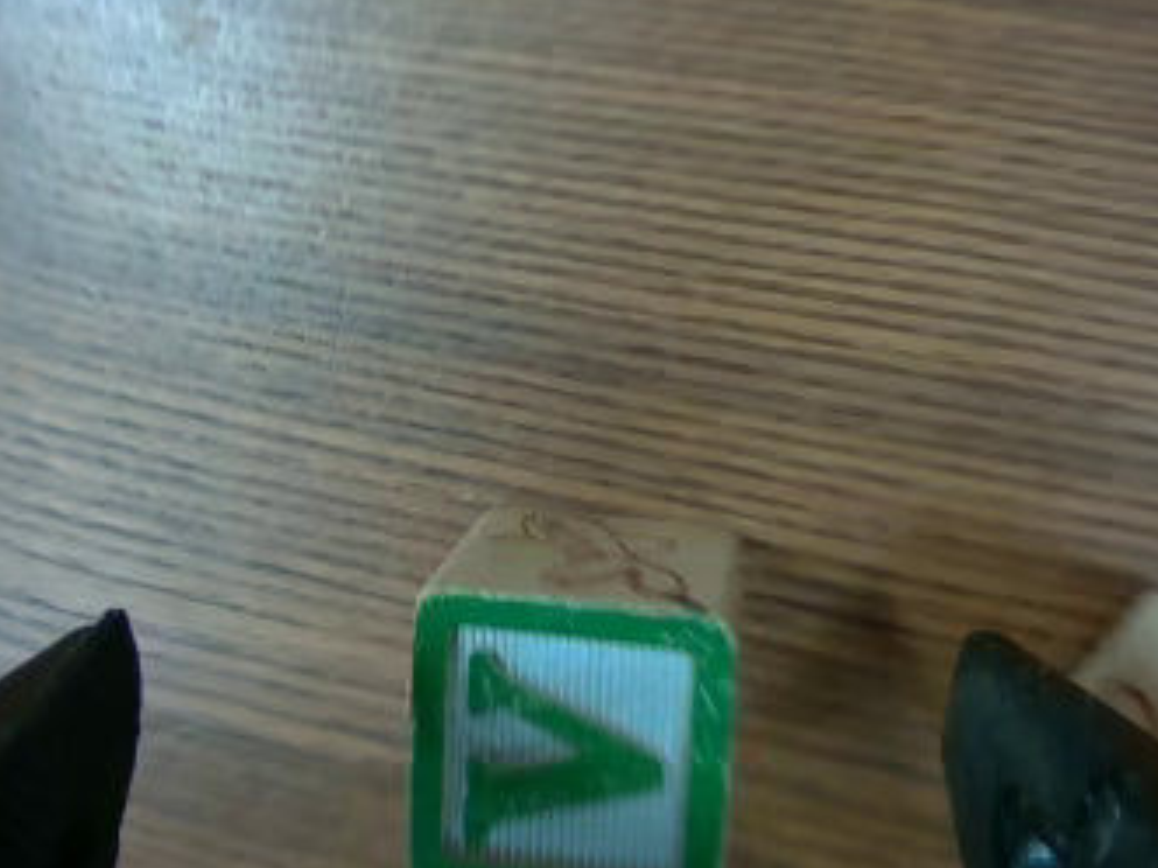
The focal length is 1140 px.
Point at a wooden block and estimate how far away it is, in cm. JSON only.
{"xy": [572, 624], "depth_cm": 10.2}
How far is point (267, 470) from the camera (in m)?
0.137
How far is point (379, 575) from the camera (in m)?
0.136
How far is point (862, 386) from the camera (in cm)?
12.5
